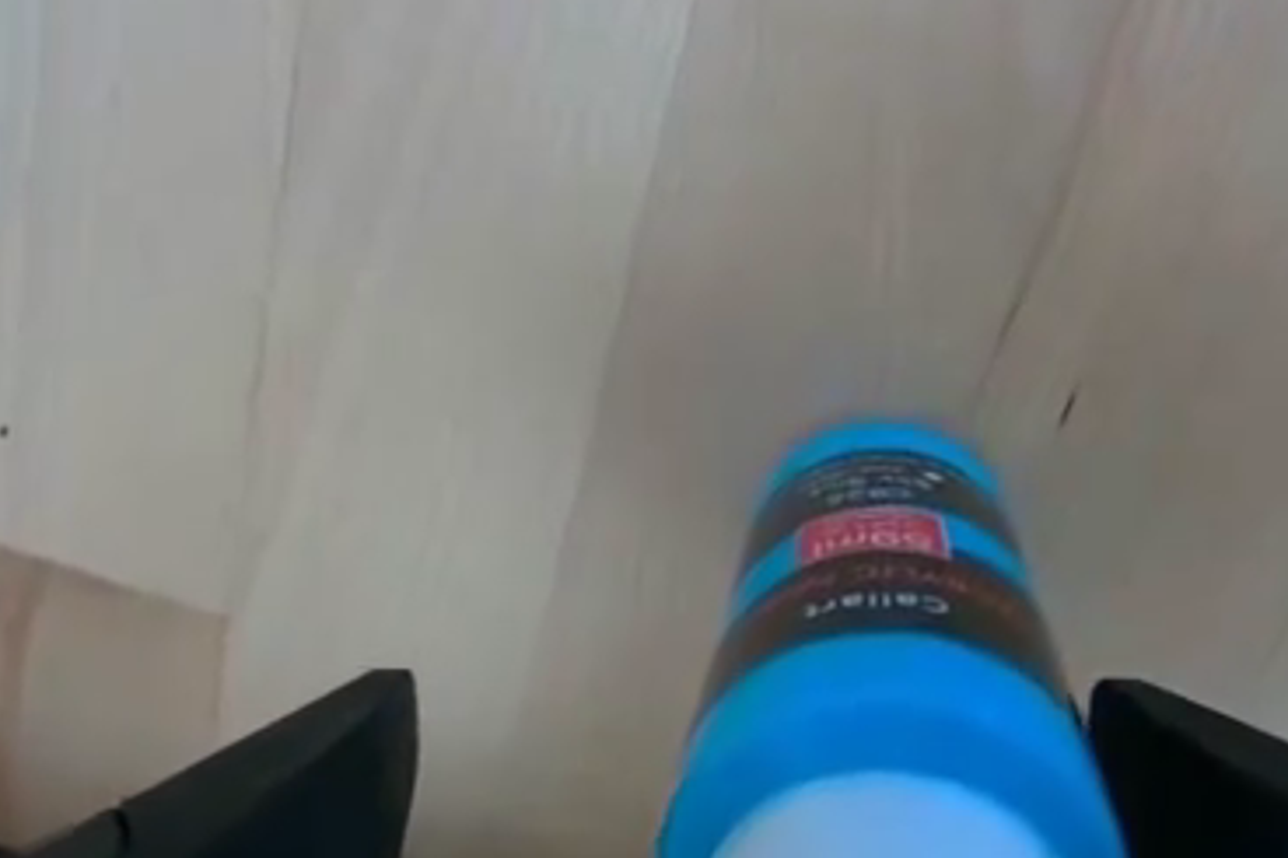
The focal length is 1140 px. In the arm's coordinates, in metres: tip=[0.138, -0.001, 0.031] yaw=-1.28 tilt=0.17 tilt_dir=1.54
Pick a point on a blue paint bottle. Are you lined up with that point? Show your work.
Blue paint bottle: at (890, 726)
Where the gripper would land: (748, 723)
Error right in the image ≈ 0.012 m
Error up in the image ≈ 0.015 m
Image right, in the arm's axes = (cos(yaw), sin(yaw)) = (cos(-1.28), sin(-1.28)) = (0.287, -0.958)
Image up, in the arm's axes = (-sin(yaw), cos(yaw)) = (0.958, 0.287)
Move = error right * image right + error up * image up = 0.012 * (0.287, -0.958) + 0.015 * (0.958, 0.287) = (0.018, -0.007) m
New position = tip + move = (0.138, -0.001) + (0.018, -0.007) = (0.156, -0.008) m
Distance to move = sqrt(0.018^2 + (-0.007)^2) = 0.019 m
Lined up (within 0.02 m)? 0.019 < 0.02, so yes
